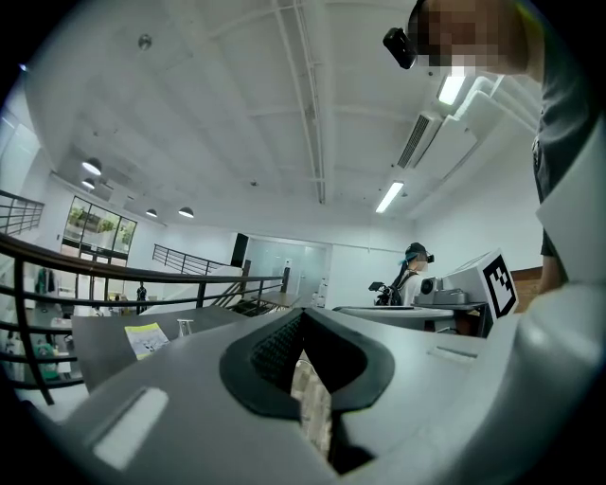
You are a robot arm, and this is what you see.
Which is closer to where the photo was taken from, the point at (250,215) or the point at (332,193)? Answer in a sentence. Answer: The point at (332,193) is closer.
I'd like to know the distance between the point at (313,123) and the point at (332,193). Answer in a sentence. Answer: I get 2.08 metres.
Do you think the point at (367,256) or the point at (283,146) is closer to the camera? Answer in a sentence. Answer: I'd say the point at (283,146).
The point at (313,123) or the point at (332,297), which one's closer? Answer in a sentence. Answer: The point at (313,123) is closer to the camera.
